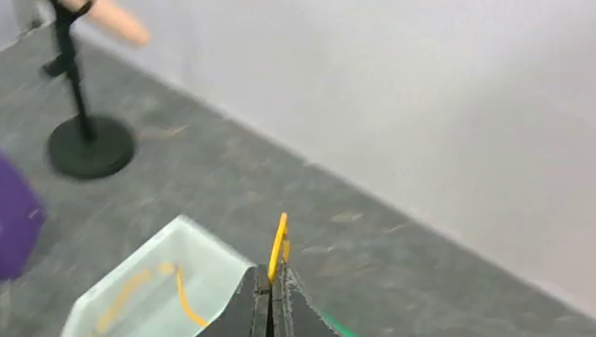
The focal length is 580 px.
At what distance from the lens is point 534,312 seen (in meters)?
0.663

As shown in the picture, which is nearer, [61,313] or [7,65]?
[61,313]

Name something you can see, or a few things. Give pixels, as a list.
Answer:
- yellow cable (278, 239)

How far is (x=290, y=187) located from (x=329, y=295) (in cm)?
16.8

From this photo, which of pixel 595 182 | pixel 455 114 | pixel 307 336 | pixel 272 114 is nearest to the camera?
pixel 307 336

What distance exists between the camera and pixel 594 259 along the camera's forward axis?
0.628 metres

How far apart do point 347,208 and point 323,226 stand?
1.73 inches

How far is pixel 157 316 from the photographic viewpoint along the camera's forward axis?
1.989 ft

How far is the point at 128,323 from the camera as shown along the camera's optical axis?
0.594 meters

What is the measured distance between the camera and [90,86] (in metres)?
0.859

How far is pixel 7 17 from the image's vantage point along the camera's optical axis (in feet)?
3.164

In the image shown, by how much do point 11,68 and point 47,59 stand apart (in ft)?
0.180

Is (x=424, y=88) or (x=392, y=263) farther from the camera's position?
(x=392, y=263)

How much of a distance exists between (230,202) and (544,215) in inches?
14.55

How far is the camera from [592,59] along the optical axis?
1.691 feet

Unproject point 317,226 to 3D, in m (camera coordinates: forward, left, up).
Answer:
(0.720, -0.024, -0.073)

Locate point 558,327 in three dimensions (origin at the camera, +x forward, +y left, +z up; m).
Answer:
(0.653, -0.298, -0.182)

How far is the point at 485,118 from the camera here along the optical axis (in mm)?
610
